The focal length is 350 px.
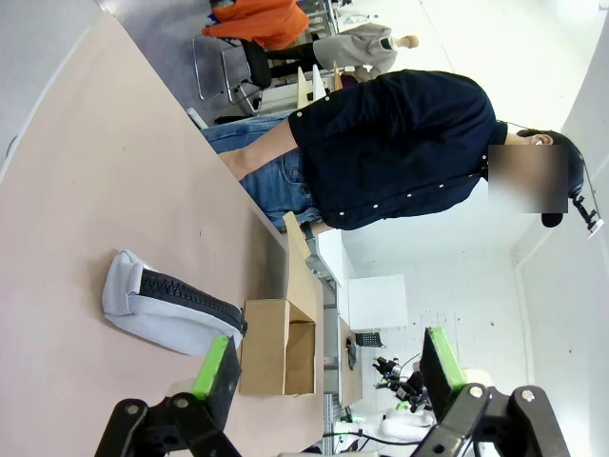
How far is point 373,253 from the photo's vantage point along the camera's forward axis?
11.682 ft

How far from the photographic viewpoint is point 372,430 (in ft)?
6.280

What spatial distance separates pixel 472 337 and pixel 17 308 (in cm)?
368.3

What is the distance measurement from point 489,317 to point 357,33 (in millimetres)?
2997

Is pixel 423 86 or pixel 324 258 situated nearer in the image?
pixel 423 86

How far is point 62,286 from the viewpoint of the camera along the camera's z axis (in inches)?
10.48

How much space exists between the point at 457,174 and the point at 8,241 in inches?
34.22

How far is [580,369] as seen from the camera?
1.857m

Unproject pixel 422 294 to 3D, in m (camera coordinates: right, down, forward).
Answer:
(1.246, 0.644, 3.461)

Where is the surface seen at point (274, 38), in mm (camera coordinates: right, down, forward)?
(-230, -1470, 2309)

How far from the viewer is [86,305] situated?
293 millimetres

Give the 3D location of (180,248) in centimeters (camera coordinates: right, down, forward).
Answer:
(-17.9, 2.2, 47.2)

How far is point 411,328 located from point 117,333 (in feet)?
11.271

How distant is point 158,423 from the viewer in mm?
86

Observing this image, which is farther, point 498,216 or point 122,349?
point 498,216

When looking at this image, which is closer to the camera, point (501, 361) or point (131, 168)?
point (131, 168)

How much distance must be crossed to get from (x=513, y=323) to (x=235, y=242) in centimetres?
347.3

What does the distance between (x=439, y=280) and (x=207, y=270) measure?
10.988 feet

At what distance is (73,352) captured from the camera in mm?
265

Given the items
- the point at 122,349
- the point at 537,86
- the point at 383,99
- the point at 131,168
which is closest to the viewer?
the point at 122,349

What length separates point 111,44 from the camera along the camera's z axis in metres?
0.336

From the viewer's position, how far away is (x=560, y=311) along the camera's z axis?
89.19 inches

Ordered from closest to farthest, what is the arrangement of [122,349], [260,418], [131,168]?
[122,349], [131,168], [260,418]
